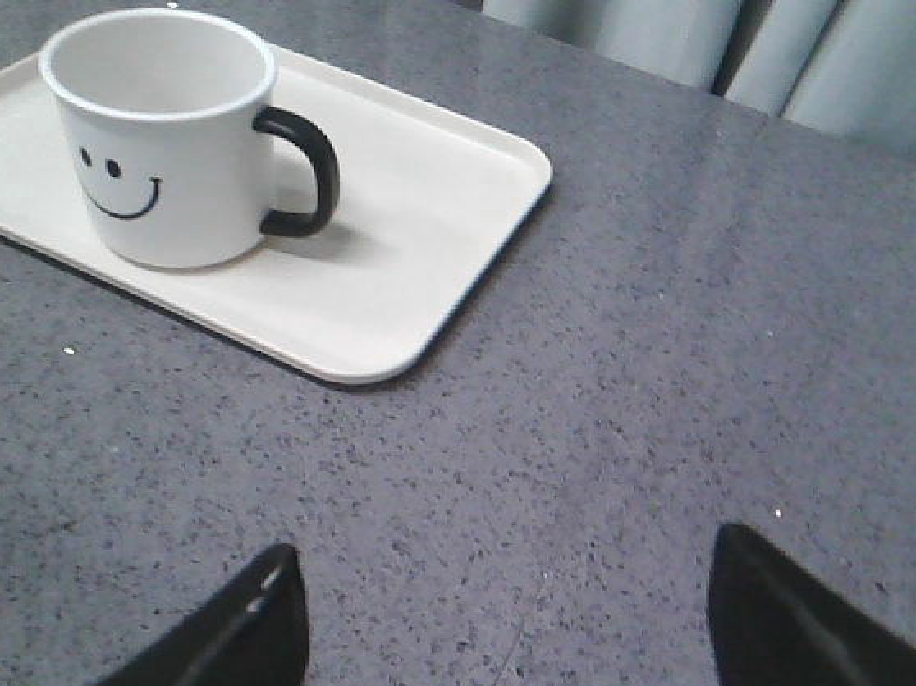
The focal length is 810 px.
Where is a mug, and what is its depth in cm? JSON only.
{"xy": [161, 89], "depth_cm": 40.3}
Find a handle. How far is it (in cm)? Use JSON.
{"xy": [273, 122], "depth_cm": 35.2}
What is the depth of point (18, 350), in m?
0.35
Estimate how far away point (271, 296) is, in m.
0.39
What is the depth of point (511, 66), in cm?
56.9
